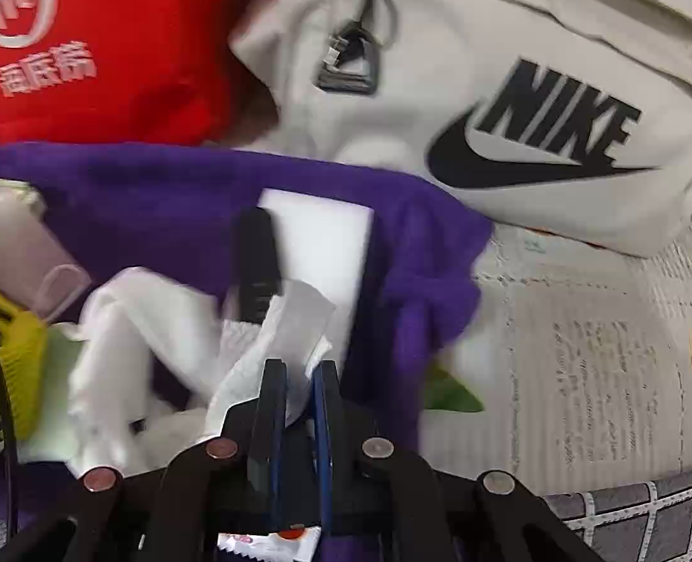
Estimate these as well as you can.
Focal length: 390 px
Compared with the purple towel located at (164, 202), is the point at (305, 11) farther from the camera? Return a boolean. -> False
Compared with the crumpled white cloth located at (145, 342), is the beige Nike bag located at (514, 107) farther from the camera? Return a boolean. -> True
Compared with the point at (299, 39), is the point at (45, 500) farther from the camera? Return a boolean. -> False
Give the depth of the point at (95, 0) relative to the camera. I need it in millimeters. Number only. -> 136
